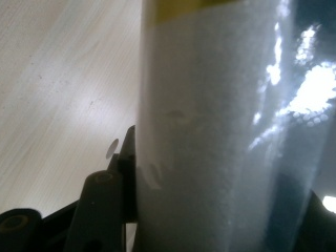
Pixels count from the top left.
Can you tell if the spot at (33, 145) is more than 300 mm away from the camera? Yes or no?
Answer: No
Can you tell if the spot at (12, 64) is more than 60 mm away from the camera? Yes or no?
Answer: Yes
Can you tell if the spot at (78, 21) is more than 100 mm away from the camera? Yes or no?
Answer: Yes
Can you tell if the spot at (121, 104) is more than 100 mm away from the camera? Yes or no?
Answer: Yes
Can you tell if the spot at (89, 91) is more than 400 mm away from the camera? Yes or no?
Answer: No
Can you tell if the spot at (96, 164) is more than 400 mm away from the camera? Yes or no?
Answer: No
